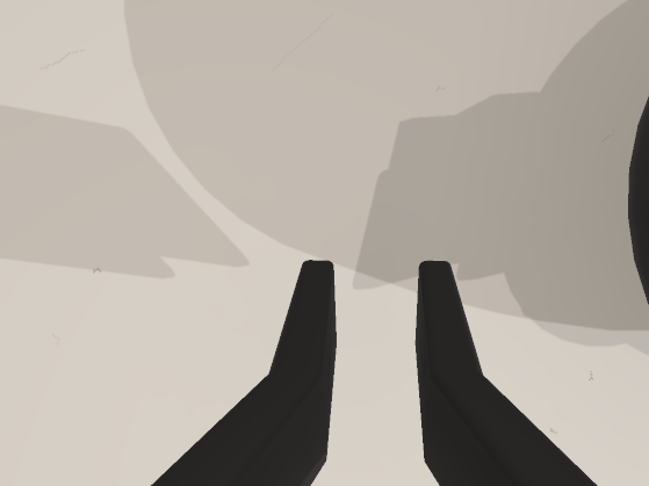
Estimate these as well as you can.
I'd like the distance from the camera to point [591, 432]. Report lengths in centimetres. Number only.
14.1
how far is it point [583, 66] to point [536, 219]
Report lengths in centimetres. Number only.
3.6
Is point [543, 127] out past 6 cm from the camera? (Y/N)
Y.
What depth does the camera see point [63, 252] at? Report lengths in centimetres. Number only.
13.6
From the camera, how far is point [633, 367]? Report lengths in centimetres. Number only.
14.1
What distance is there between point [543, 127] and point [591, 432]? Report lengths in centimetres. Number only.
7.1
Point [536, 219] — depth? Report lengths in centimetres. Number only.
14.0
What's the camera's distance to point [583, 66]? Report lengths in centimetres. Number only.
13.9
